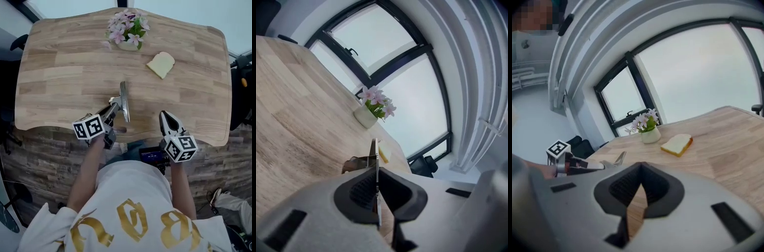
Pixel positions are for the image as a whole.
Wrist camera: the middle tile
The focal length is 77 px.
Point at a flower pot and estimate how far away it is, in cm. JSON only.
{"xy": [365, 116], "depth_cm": 35.8}
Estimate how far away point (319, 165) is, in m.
0.118
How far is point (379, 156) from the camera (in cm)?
34.3
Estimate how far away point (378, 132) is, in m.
0.540
